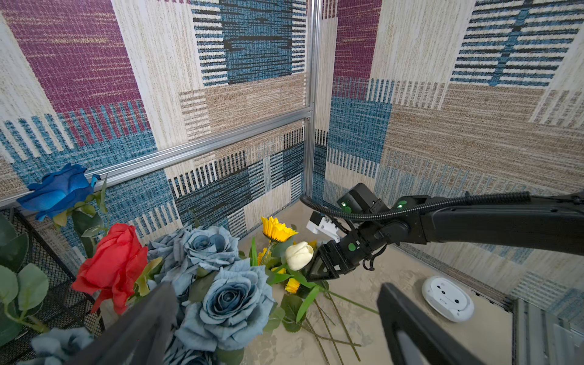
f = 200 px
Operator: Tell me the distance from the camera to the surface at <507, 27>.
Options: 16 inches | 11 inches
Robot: 16 inches
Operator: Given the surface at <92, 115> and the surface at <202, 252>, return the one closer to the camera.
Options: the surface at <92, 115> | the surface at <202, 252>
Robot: the surface at <202, 252>
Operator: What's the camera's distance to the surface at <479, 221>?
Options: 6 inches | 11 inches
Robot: 11 inches
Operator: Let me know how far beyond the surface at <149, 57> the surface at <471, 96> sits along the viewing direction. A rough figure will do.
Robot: 3 inches
